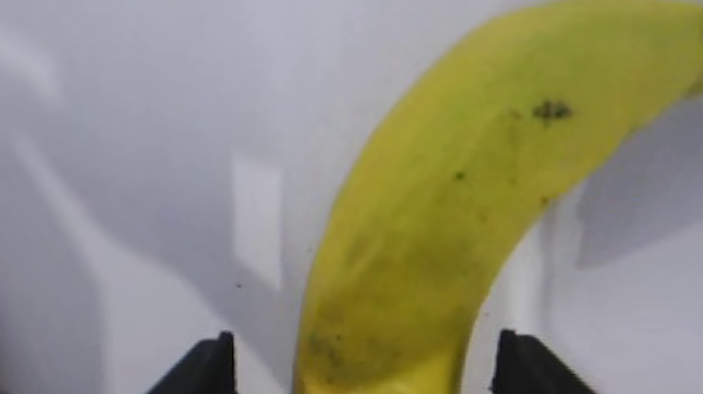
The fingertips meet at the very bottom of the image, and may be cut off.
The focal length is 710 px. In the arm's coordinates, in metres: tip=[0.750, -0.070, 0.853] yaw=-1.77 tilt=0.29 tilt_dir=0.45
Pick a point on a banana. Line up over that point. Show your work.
Banana: at (451, 204)
Going straight down, the gripper lands at: (360, 385)
Offset right in the picture ~ 0.015 m
Offset up in the picture ~ 0.033 m
Picture right, in the arm's axes = (cos(yaw), sin(yaw)) = (cos(-1.77), sin(-1.77)) = (-0.198, -0.980)
Picture up, in the arm's axes = (-sin(yaw), cos(yaw)) = (0.980, -0.198)
Move = offset right * picture right + offset up * picture up = 0.015 * (-0.198, -0.980) + 0.033 * (0.980, -0.198) = (0.029, -0.021) m
New position = tip + move = (0.750, -0.070) + (0.029, -0.021) = (0.779, -0.091) m
Length of the move = sqrt(0.029**2 + (-0.021)**2) = 0.036 m
Lined up before moving (within 0.02 m)? 0.036 >= 0.02, so no
